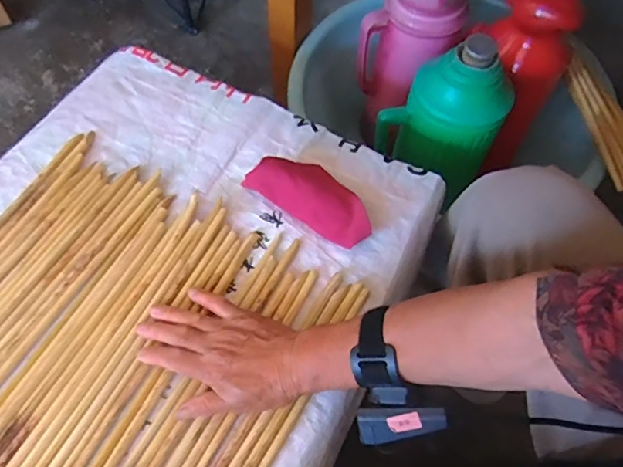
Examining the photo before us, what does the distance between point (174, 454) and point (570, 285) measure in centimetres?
33.2

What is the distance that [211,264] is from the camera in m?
0.513

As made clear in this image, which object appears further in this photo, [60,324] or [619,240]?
[60,324]

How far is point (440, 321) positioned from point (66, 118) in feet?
1.584

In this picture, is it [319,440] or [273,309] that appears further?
[273,309]

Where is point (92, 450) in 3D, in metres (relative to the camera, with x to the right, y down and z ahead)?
(-0.186, 0.184, 0.428)

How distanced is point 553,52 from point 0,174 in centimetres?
67.2

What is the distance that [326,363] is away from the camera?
15.97 inches

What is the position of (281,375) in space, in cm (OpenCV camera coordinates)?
(-2.5, 11.7, 42.4)

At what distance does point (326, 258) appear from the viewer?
524 mm

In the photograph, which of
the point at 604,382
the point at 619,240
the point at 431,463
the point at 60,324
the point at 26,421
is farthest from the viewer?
the point at 431,463

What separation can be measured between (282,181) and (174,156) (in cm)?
14.1

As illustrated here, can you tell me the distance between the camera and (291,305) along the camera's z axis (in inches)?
19.43

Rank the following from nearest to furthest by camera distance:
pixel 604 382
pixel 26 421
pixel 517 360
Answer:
pixel 604 382, pixel 517 360, pixel 26 421

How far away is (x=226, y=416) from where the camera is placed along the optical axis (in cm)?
44.3

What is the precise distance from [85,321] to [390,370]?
291mm

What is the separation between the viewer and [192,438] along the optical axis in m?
0.435

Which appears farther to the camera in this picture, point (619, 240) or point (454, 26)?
point (454, 26)

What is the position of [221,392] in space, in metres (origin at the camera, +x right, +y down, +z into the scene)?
(-0.076, 0.134, 0.430)

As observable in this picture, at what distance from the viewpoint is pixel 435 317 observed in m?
0.350

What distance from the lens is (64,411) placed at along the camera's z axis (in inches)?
17.37

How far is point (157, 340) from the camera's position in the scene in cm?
46.2

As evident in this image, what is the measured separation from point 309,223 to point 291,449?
21.8cm
